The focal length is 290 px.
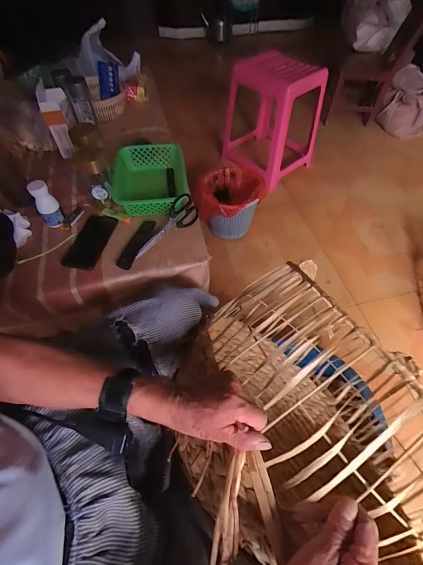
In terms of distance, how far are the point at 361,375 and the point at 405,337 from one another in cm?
36.4

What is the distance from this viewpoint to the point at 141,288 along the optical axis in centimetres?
66.6

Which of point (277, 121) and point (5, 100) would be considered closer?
point (5, 100)

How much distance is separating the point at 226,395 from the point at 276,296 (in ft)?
1.415

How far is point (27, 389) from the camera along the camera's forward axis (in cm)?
34.9

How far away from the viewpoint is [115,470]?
1.247ft

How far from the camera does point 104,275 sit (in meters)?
0.637

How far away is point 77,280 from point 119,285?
0.287 feet

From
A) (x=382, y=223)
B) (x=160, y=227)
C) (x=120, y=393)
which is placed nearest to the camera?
(x=120, y=393)

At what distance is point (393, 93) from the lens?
5.370 feet

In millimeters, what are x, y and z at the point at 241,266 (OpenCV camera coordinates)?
(126, -69, 1239)

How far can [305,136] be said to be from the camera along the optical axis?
1.525 metres

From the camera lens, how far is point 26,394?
0.352 metres

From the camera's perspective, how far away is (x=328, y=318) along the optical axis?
778mm

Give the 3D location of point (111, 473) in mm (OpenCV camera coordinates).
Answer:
(-129, 245, 373)

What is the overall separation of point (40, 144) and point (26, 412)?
0.804m

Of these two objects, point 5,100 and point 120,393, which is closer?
point 120,393

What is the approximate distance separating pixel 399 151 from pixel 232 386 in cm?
196.6

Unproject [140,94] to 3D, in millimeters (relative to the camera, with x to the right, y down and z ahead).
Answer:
(-256, -676, 1046)

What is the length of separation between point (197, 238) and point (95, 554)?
567 mm

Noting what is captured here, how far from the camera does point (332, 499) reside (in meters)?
0.329

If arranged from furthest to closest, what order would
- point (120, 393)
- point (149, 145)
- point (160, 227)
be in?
1. point (149, 145)
2. point (160, 227)
3. point (120, 393)

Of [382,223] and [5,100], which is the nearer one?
[5,100]
